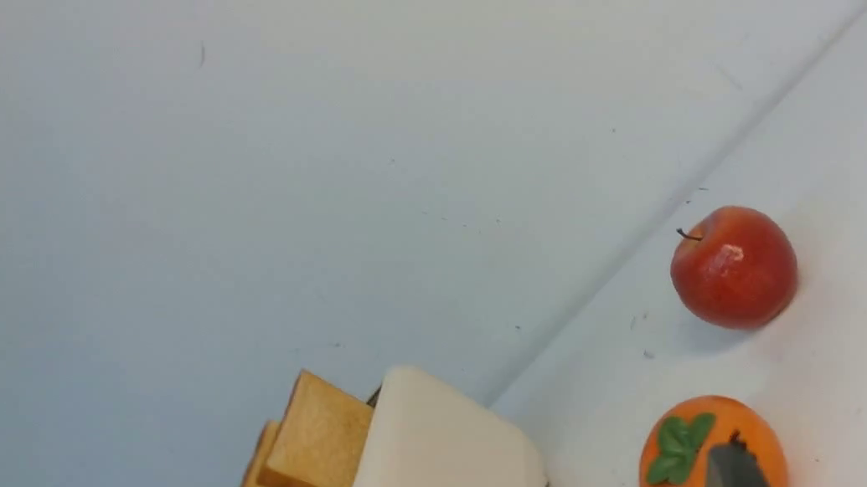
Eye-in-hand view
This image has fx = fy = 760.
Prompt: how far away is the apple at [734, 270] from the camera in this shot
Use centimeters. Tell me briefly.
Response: The range from the camera to the apple at [734, 270] is 48.5 centimeters.

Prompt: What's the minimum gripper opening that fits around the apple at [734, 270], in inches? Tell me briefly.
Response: The span of the apple at [734, 270] from edge to edge is 3.1 inches.

